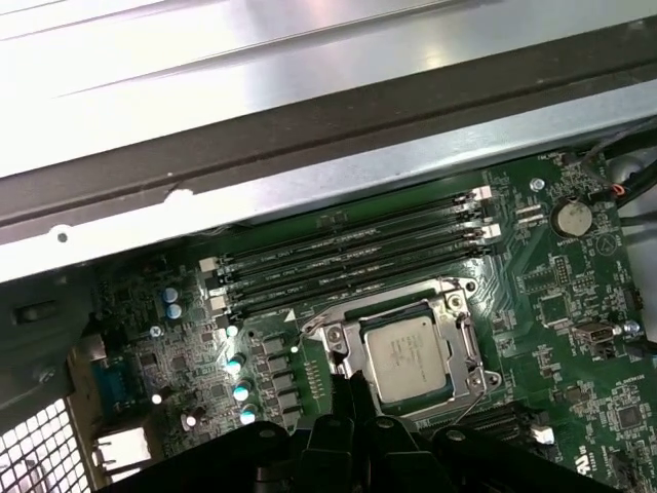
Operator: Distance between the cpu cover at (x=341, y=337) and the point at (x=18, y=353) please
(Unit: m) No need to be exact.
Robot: Approximately 0.14 m
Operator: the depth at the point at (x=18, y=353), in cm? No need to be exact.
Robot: Approximately 14 cm
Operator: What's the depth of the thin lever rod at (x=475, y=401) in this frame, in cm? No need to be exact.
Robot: Approximately 23 cm
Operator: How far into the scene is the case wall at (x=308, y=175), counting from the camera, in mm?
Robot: Approximately 77 mm
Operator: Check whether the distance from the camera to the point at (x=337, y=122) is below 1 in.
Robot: No
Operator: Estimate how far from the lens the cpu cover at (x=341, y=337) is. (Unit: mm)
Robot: Approximately 222 mm
